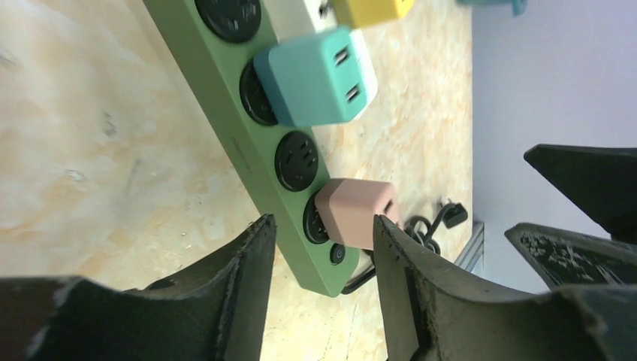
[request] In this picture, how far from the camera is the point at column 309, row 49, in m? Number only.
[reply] 0.136
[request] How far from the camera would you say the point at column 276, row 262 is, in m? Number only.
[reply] 0.230
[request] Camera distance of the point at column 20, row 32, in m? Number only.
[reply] 0.117
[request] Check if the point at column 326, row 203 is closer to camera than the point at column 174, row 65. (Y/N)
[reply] N
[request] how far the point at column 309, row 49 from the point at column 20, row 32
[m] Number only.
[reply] 0.106
